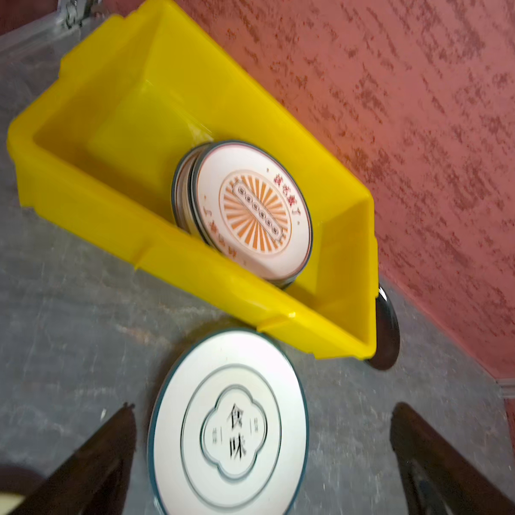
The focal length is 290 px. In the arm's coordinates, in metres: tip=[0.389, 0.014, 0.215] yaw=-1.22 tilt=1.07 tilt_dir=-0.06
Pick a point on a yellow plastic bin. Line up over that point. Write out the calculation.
Yellow plastic bin: pixel (150, 92)
Where the gripper would land: (111, 418)
Gap right in the image ≈ -0.031 m (as if seen from straight overhead; perspective puts the point's pixel right of the landing spot)
Gap up in the image ≈ 0.345 m
Image right, in the arm's axes = (cos(yaw), sin(yaw)) = (cos(-1.22), sin(-1.22)) = (0.344, -0.939)
Image up, in the arm's axes = (-sin(yaw), cos(yaw)) = (0.939, 0.344)
Move = gap right × image right + gap up × image up = -0.031 × (0.344, -0.939) + 0.345 × (0.939, 0.344) = (0.313, 0.148) m
Target = tip + move = (0.389, 0.014) + (0.313, 0.148) = (0.702, 0.162) m
Length of the move = √(0.313² + 0.148²) = 0.346 m
Lined up before the move (within 0.02 m)? 0.346 ≥ 0.02, so no
